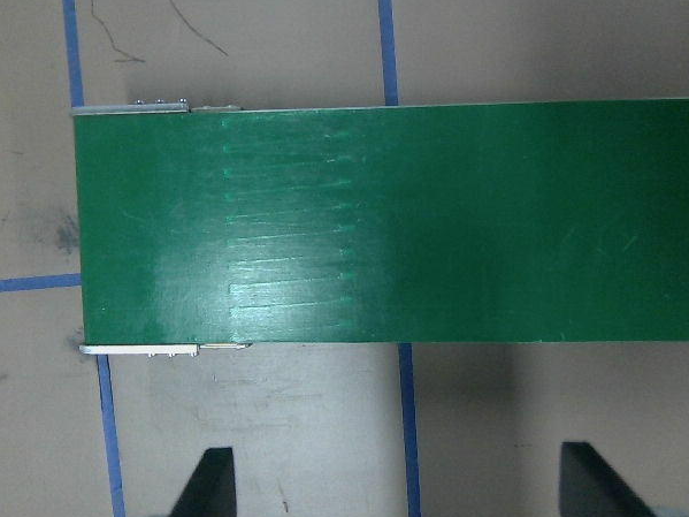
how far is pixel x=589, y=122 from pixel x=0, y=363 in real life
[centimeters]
about 47.6 cm

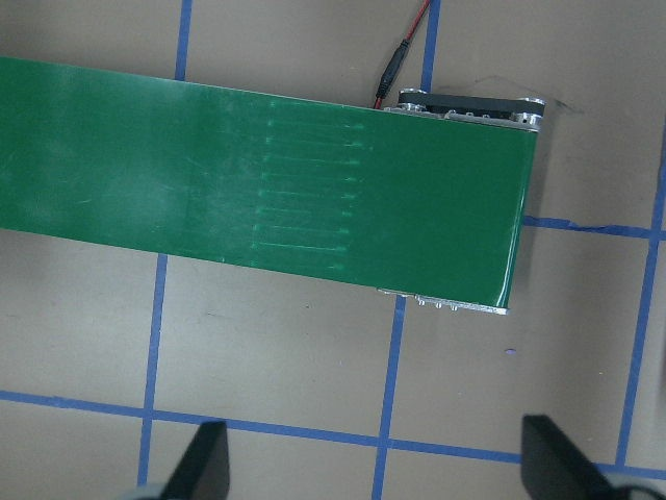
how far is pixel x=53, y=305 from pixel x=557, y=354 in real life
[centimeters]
about 51.6 cm

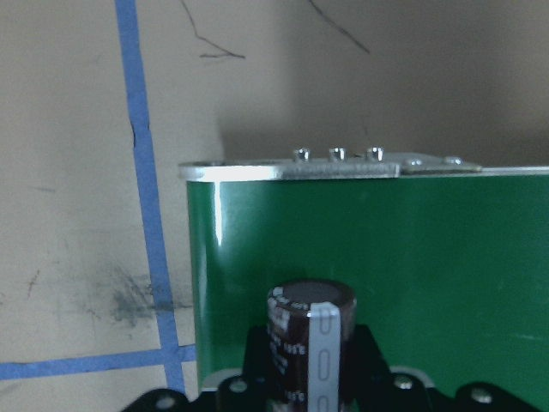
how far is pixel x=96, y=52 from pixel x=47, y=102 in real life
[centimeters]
about 3.6 cm

